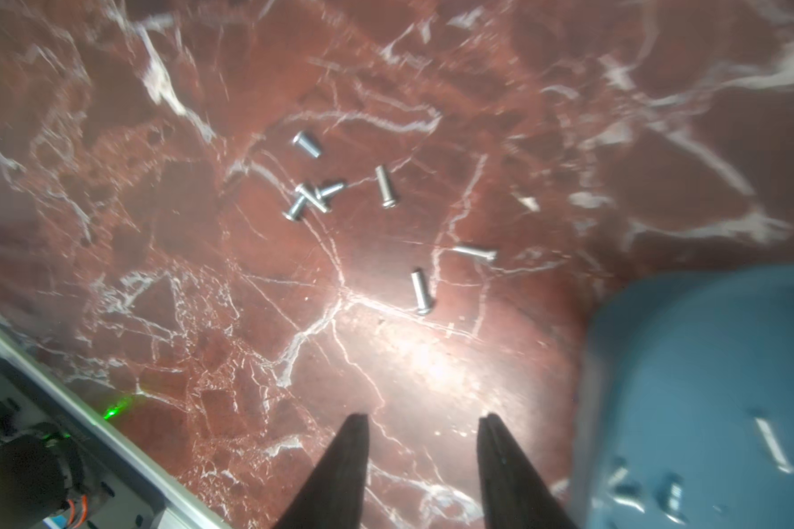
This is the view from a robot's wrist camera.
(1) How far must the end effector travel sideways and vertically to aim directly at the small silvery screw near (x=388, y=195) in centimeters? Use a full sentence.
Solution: Aligning the claw with the small silvery screw near (x=388, y=195) in the end effector's frame takes 2.1 cm left and 4.0 cm up.
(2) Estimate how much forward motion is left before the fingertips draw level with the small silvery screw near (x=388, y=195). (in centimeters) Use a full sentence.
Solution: The forward distance from the fingertips along the tool axis to the small silvery screw near (x=388, y=195) is 10.7 cm.
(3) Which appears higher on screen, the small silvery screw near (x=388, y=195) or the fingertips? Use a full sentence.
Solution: In the picture, the small silvery screw near (x=388, y=195) appears higher than the fingertips.
